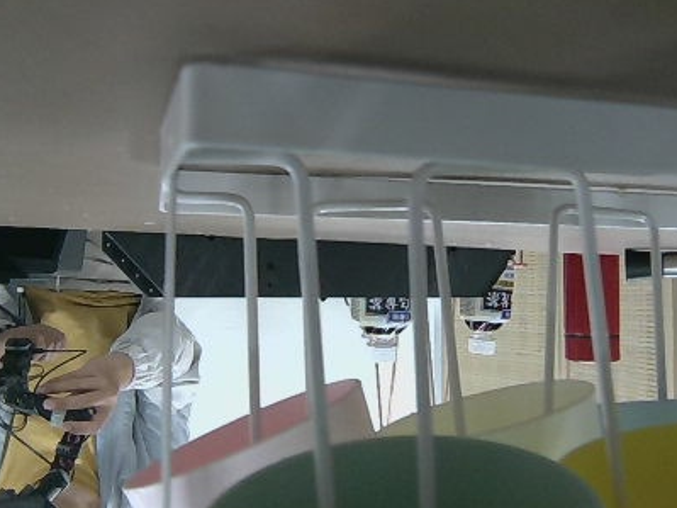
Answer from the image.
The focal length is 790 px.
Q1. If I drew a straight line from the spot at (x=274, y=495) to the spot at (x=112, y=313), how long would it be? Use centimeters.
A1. 143.3 cm.

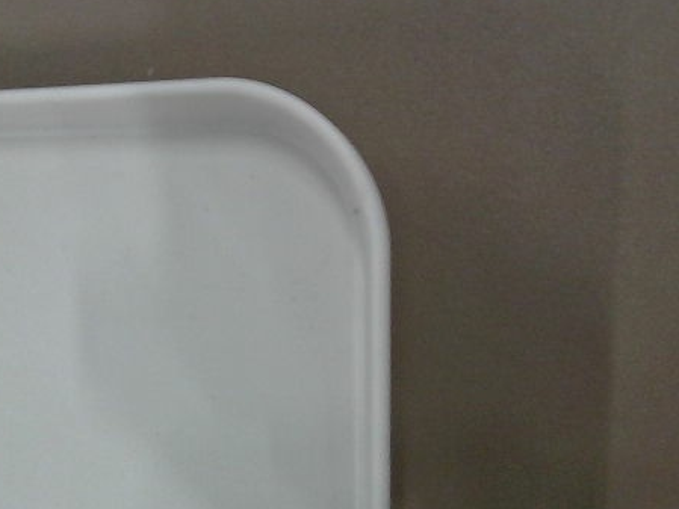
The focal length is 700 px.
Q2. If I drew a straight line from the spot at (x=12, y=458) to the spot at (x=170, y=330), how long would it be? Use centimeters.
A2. 5.8 cm.

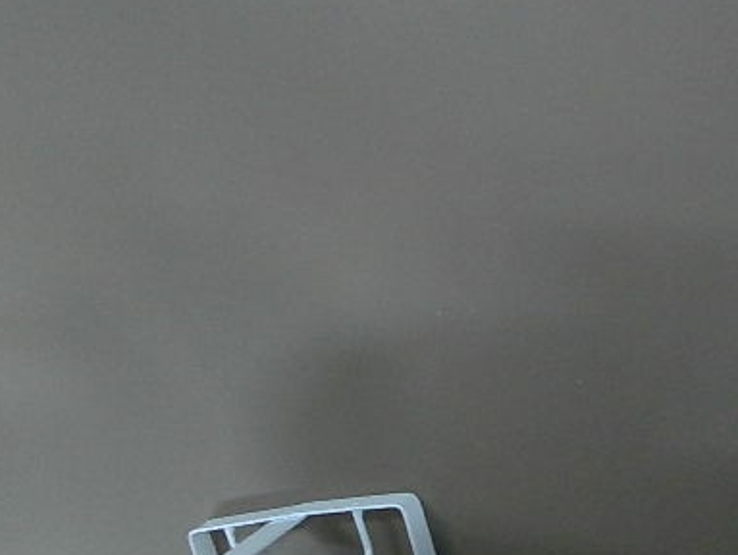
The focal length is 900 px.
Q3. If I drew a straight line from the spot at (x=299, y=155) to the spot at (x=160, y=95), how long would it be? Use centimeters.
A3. 8.0 cm.

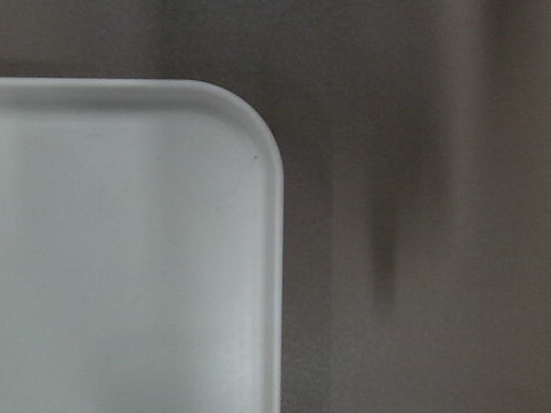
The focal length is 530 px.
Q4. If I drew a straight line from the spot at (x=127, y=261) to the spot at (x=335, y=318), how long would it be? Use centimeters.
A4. 8.5 cm.

